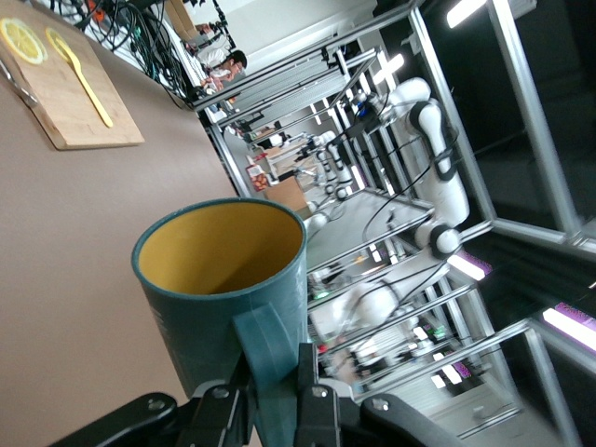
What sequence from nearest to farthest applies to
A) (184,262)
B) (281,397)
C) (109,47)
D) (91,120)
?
(281,397)
(184,262)
(91,120)
(109,47)

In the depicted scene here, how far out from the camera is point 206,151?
1.594 metres

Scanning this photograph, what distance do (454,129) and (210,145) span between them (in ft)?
3.679

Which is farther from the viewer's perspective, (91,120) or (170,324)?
(91,120)

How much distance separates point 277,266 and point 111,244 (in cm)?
43.7

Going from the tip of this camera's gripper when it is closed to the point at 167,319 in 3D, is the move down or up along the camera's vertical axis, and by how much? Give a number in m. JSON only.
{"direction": "up", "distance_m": 0.027}

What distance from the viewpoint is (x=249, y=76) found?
1746 millimetres

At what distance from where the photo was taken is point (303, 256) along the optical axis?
144 mm

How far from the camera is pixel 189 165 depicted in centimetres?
119.6

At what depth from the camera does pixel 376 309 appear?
1151 millimetres

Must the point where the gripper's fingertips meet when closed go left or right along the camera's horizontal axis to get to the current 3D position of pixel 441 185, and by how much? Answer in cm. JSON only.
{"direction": "right", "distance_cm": 45.8}

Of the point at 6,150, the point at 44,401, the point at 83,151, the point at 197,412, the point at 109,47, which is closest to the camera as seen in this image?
the point at 197,412

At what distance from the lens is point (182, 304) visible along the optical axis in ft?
0.418

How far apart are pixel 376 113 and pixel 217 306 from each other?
1106 millimetres

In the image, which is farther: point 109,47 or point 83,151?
point 109,47

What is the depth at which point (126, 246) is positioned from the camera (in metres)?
0.566

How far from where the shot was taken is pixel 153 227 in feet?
0.511

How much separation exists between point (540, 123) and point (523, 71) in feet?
0.637

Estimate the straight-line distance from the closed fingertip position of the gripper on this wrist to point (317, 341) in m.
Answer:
1.107

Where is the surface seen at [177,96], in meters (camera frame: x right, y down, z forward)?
(-0.520, -0.552, 1.512)

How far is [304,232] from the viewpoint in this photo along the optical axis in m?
0.159

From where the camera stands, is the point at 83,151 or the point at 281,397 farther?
the point at 83,151

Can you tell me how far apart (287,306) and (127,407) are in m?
0.060

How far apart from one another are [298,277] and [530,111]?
58.09 inches

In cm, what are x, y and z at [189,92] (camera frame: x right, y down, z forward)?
(-59.6, -72.2, 192.4)

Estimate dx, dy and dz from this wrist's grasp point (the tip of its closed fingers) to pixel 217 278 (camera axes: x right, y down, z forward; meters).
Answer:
(-0.033, -0.036, 0.023)

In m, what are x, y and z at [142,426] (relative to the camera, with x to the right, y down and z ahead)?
(-0.044, 0.055, 0.099)
